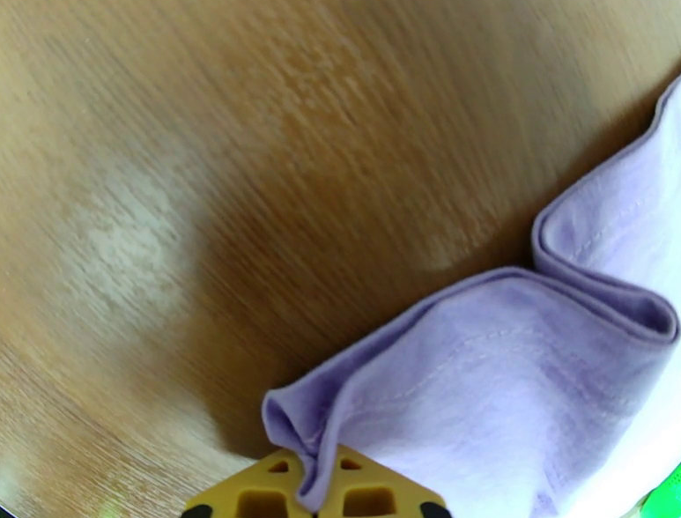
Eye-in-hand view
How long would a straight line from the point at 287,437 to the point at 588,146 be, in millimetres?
93

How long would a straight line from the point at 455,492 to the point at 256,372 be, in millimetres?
87

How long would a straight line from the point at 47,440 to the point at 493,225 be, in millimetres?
138

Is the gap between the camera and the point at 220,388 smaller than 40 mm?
No

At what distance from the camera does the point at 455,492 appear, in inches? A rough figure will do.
4

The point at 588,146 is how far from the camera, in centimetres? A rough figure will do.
6

